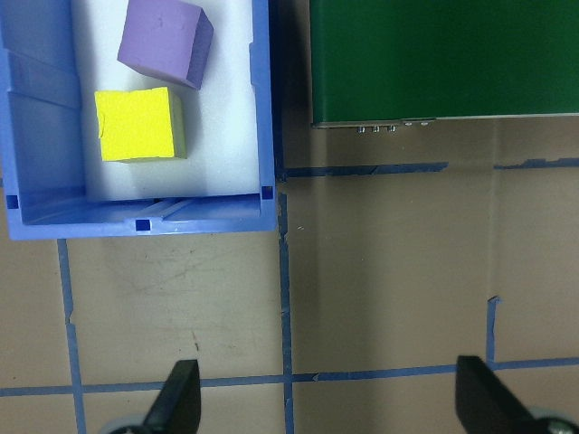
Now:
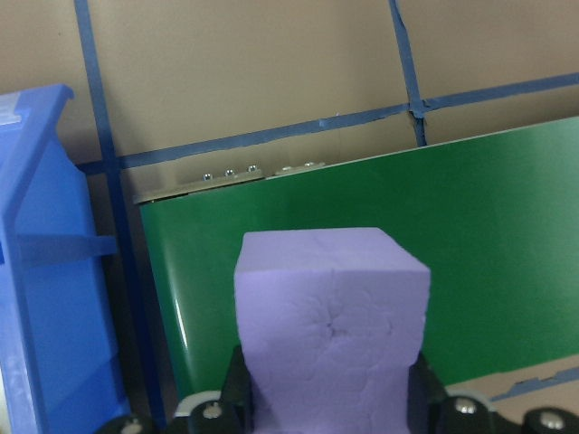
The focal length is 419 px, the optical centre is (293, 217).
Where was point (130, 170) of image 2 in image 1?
out of view
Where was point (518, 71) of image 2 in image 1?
out of view
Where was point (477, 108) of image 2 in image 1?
out of view
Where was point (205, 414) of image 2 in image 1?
on the gripper
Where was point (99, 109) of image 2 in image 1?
out of view
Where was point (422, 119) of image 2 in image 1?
out of view
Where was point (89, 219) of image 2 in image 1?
out of view
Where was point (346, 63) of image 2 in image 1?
out of view
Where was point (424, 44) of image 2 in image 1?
out of view
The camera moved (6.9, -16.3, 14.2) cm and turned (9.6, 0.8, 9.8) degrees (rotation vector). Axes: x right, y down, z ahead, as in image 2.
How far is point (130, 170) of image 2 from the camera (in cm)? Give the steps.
Match in image 1: out of view, so can't triangulate
Depth ≈ 31.9 cm
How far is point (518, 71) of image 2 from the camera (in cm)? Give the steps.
Match in image 1: out of view, so can't triangulate
Depth ≈ 33.9 cm
